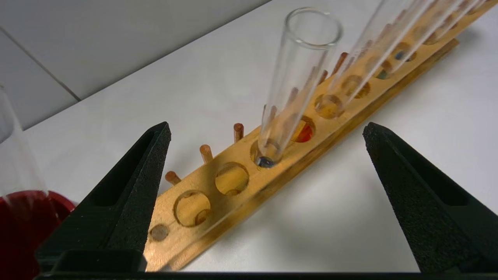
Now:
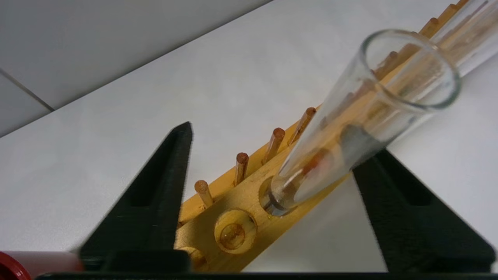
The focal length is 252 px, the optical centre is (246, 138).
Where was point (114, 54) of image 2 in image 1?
[131, 50]
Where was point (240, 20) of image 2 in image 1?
[240, 19]
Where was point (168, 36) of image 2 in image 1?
[176, 34]
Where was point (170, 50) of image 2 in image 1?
[178, 47]
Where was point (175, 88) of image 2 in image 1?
[183, 79]
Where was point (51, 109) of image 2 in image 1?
[78, 99]
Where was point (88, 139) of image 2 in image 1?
[110, 123]
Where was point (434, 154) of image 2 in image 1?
[414, 131]
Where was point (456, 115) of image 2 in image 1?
[436, 97]
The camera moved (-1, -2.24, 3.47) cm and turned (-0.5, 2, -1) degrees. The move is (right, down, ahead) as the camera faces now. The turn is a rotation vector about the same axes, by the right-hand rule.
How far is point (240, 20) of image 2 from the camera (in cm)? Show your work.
In image 1: (240, 19)
Lens distortion: small
Corrected for the turn = (240, 19) rotated by (0.5, -2, 1) degrees = (233, 16)
Shift in x = 233 − 240 = -7 px, too small to triangulate
Estimated depth ≈ 31.6 cm
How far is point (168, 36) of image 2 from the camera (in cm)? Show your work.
In image 1: (176, 34)
Lens distortion: small
Corrected for the turn = (176, 34) rotated by (0.5, -2, 1) degrees = (168, 29)
Shift in y = 29 − 36 = -7 px, too small to triangulate
Estimated depth ≈ 27.4 cm
